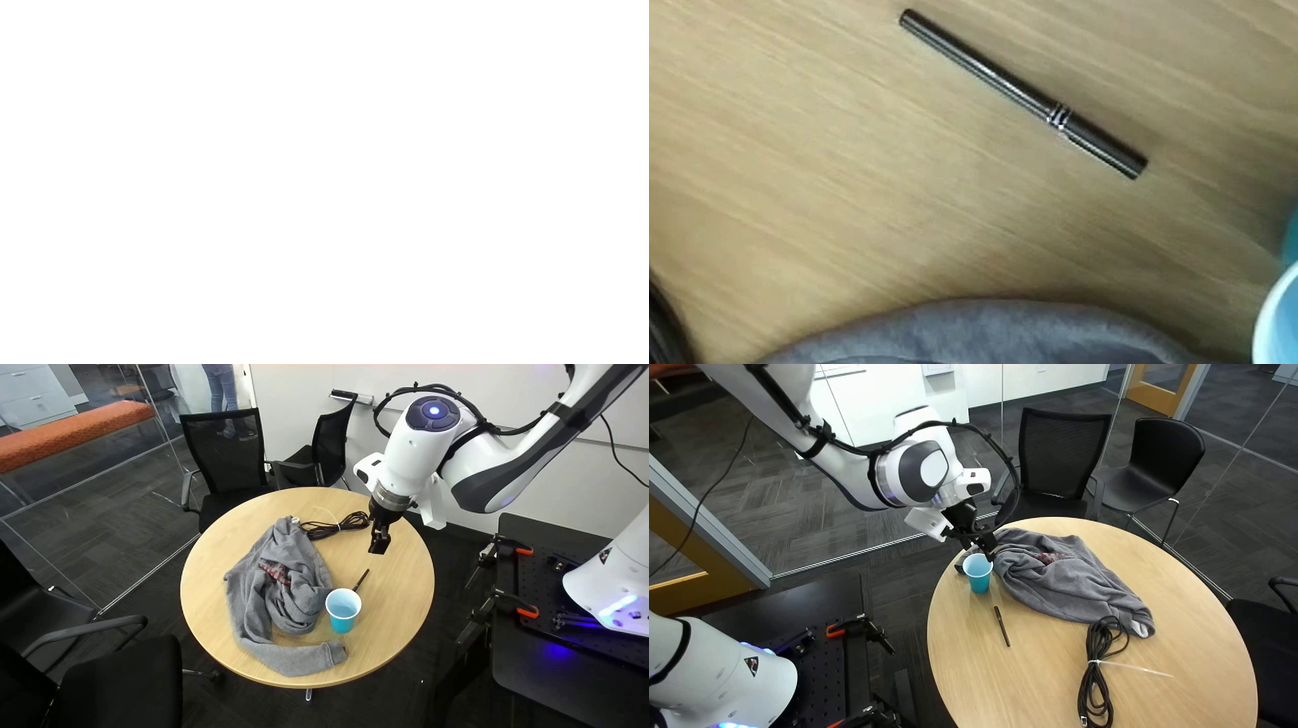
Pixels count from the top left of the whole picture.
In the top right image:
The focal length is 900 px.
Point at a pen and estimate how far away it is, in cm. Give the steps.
Pixel: (1024, 93)
Edge pixels: (901, 15), (1143, 172)
Span in the image = √((1143 - 901)² + (172 - 15)²) = 288 px
Actual span ≈ 13.7 cm
Depth = focal length × actual span / span in the image = 900 × 13.7 / 288 = 42.8 cm
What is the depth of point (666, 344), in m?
0.534
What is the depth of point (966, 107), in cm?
44.3
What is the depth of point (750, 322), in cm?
53.9
